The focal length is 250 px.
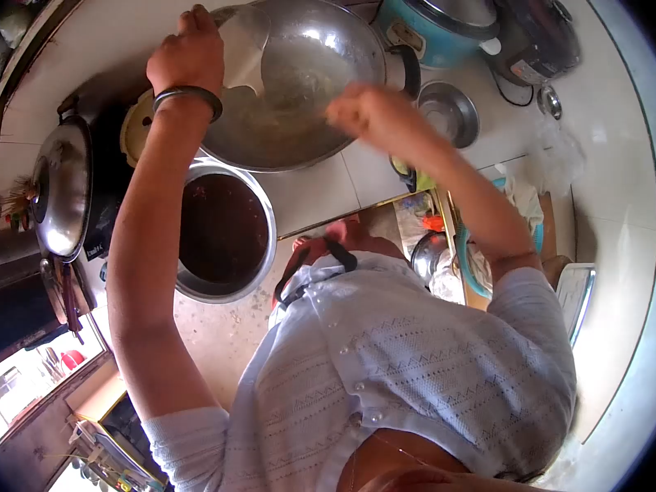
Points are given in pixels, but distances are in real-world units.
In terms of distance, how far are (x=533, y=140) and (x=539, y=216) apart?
29.4 cm

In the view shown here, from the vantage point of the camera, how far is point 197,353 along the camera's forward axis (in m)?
1.593

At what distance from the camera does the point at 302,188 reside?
0.555 meters

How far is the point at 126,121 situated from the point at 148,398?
616 millimetres

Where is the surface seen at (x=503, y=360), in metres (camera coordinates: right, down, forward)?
(0.156, 0.101, 0.165)

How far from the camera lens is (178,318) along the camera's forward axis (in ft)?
5.302

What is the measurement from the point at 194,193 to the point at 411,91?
0.483m

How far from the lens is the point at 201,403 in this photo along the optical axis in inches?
7.63

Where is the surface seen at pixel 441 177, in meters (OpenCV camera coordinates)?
(0.126, -0.074, 0.252)

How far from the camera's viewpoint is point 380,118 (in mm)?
231

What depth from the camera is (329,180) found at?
1.789 feet

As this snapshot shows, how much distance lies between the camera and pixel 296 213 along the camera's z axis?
564 mm

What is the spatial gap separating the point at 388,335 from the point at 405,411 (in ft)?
0.232

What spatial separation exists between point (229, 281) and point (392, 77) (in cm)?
51.3

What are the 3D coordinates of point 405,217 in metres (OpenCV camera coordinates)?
(0.442, -0.162, 1.391)

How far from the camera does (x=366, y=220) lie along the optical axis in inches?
57.46

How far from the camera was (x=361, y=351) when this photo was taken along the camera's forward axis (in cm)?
21.0
